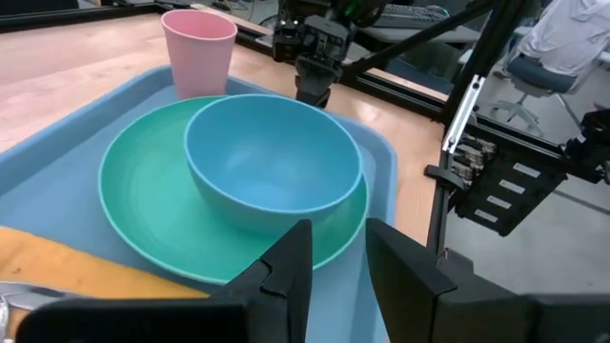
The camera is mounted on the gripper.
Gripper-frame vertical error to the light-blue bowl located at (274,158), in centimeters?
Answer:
5.1 down
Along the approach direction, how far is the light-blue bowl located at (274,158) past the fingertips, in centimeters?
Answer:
25.3
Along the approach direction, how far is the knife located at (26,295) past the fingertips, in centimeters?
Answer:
6.5
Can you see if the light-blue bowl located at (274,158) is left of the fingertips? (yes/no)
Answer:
Yes
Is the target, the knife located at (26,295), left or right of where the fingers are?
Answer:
left
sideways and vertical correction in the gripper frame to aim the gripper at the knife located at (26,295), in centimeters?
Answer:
19.6 left; 8.9 down
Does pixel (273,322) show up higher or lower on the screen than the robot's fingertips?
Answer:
Lower
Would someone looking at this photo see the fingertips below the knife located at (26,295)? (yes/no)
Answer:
No
